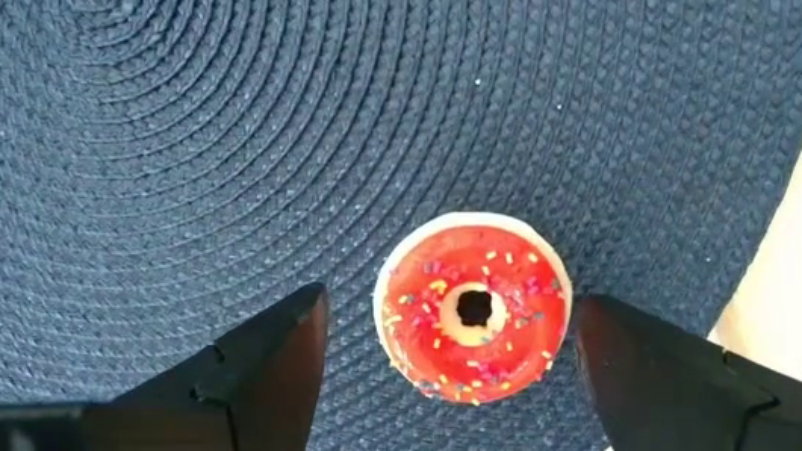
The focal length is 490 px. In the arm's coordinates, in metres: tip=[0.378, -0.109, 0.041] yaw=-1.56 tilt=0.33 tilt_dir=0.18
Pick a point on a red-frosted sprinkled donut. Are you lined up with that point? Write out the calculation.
Red-frosted sprinkled donut: pixel (472, 292)
Spot straight below the gripper: (454, 299)
Error right in the picture ≈ 0.005 m
Error up in the picture ≈ 0.000 m
Picture right, in the arm's axes = (cos(yaw), sin(yaw)) = (cos(-1.56), sin(-1.56)) = (0.011, -1.000)
Picture up, in the arm's axes = (-sin(yaw), cos(yaw)) = (1.000, 0.011)
Move = error right × picture right + error up × picture up = 0.005 × (0.011, -1.000) + 0.000 × (1.000, 0.011) = (0.000, -0.005) m
Target = tip + move = (0.378, -0.109) + (0.000, -0.005) = (0.378, -0.114) m
Distance to move = √(0.000² + (-0.005)²) = 0.005 m
Lined up (within 0.02 m)? 0.005 < 0.02, so yes
